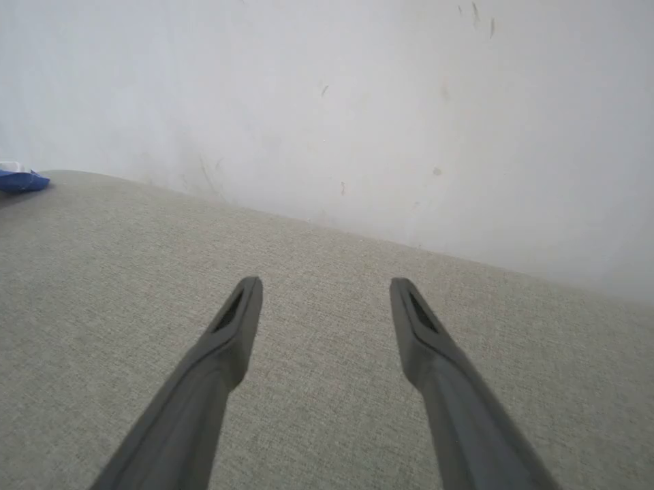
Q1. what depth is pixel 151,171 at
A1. ~64.2 cm

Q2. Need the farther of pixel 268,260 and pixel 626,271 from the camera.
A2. Pixel 626,271

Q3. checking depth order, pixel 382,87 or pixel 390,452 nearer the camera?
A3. Pixel 390,452

